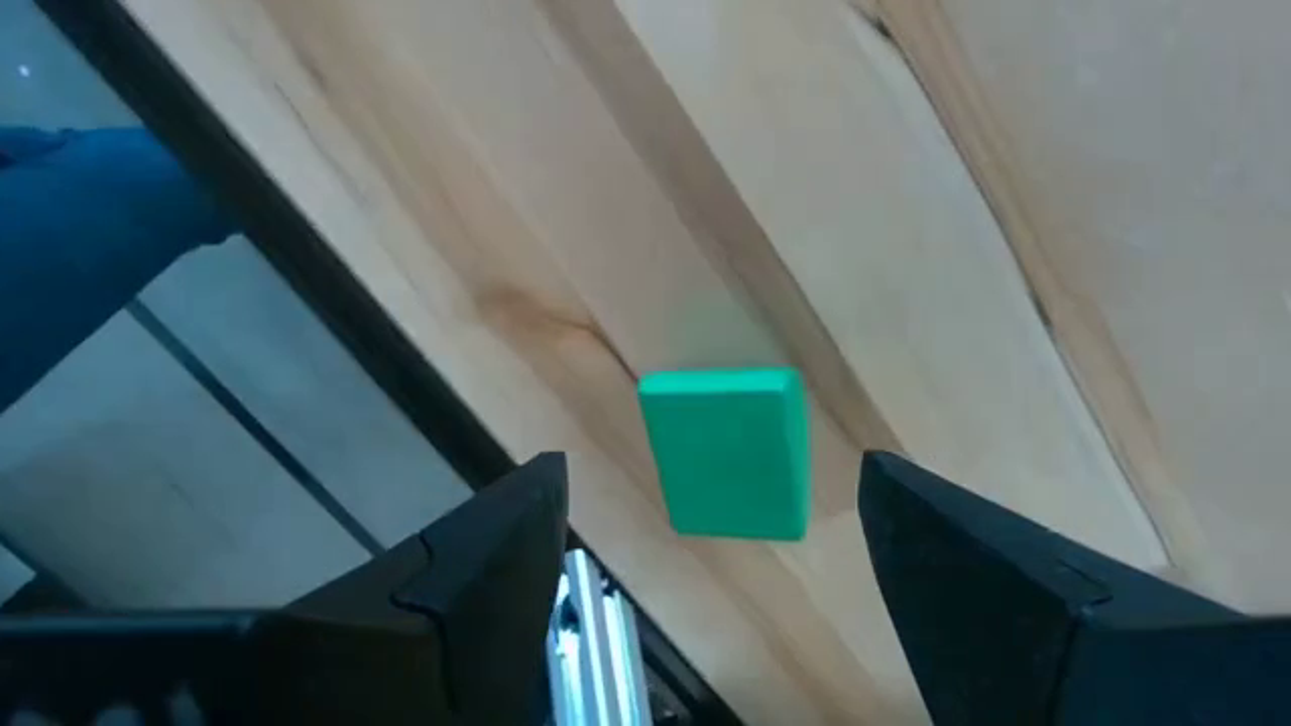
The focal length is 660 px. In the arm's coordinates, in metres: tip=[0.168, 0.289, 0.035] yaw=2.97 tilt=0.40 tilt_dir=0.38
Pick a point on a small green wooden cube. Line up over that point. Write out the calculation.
Small green wooden cube: pixel (727, 452)
Where the gripper would land: (770, 361)
Gap right in the image ≈ -0.006 m
Gap up in the image ≈ -0.022 m
Image right, in the arm's axes = (cos(yaw), sin(yaw)) = (cos(2.97), sin(2.97)) = (-0.985, 0.171)
Image up, in the arm's axes = (-sin(yaw), cos(yaw)) = (-0.171, -0.985)
Move = gap right × image right + gap up × image up = -0.006 × (-0.985, 0.171) + (-0.022) × (-0.171, -0.985) = (0.010, 0.021) m
Goal = tip + move = (0.168, 0.289) + (0.010, 0.021) = (0.178, 0.310) m
Distance to move = √(0.010² + 0.021²) = 0.023 m
Lined up already (within 0.02 m)? 0.023 ≥ 0.02, so no
